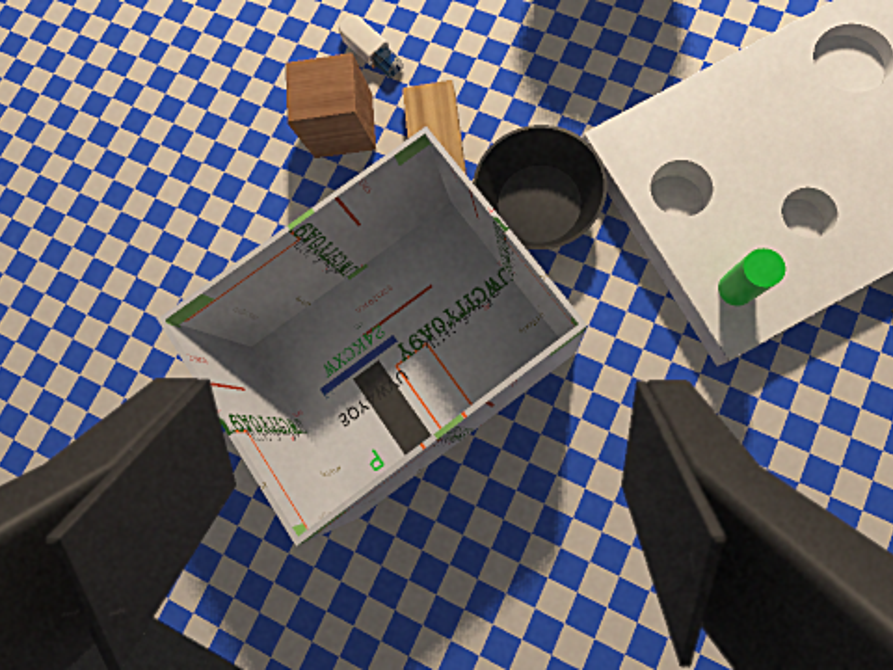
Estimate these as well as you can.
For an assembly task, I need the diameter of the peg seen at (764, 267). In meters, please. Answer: 0.019
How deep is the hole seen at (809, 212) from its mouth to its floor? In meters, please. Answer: 0.014
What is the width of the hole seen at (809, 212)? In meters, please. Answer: 0.029
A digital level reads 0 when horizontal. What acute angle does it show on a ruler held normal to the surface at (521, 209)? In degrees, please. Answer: 90
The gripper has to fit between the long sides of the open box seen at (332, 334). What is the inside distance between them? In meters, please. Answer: 0.114
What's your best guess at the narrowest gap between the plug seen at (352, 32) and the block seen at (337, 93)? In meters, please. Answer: 0.014
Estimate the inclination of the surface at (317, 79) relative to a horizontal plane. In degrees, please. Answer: 0
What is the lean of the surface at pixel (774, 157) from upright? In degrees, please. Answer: 90
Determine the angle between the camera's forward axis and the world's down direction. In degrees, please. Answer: 15
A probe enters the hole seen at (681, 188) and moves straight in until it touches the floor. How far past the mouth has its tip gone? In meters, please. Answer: 0.018
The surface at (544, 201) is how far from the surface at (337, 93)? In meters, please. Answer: 0.129
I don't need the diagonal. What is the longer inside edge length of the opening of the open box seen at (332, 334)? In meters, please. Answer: 0.144
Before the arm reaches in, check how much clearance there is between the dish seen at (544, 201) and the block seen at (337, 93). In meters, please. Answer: 0.071
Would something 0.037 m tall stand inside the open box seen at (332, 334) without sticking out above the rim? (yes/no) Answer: Yes
